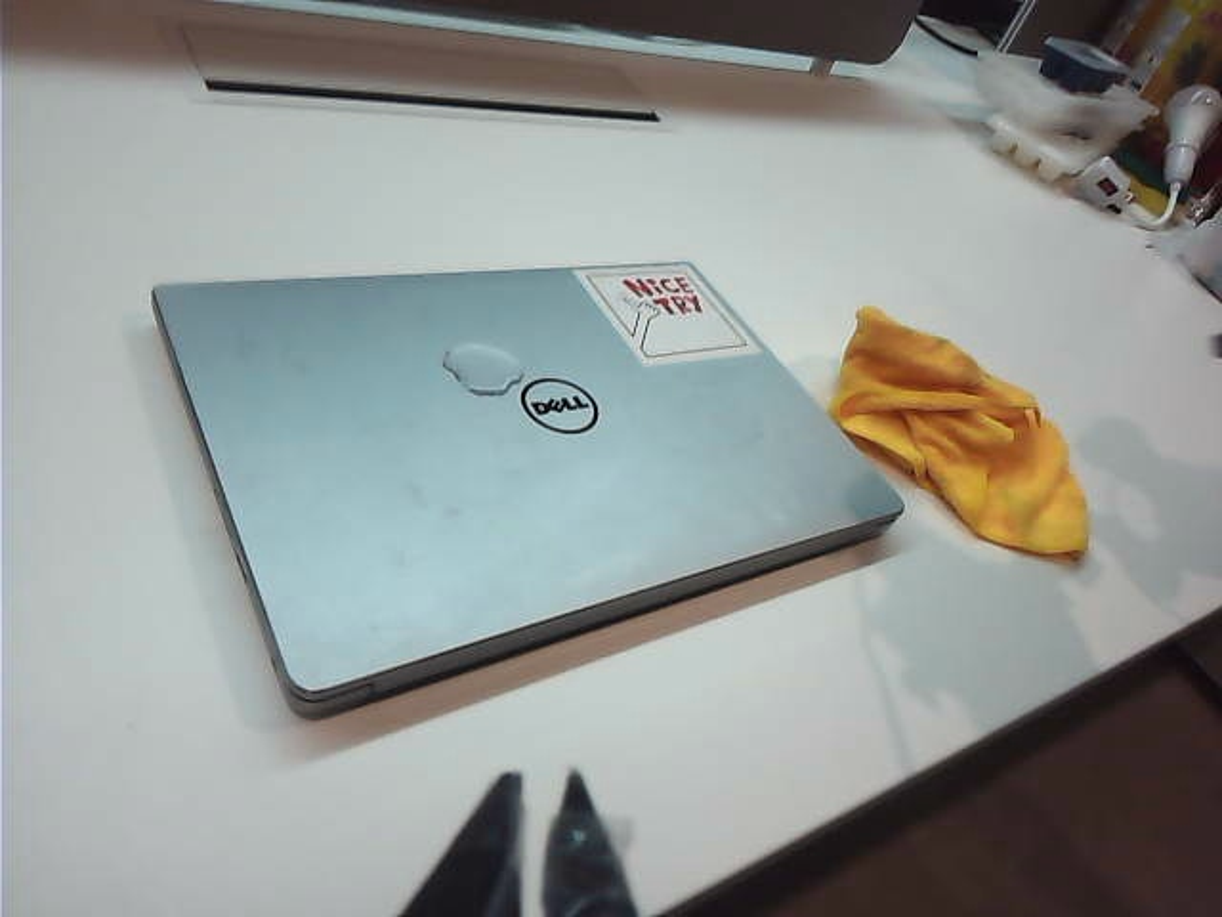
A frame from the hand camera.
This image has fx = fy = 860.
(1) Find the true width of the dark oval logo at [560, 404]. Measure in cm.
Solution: Approximately 4.0 cm.
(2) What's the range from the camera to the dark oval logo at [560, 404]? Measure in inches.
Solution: Approximately 17.2 in.
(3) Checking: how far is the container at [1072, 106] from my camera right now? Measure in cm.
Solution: Approximately 97.1 cm.
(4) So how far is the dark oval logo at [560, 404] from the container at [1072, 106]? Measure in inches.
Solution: Approximately 32.9 in.
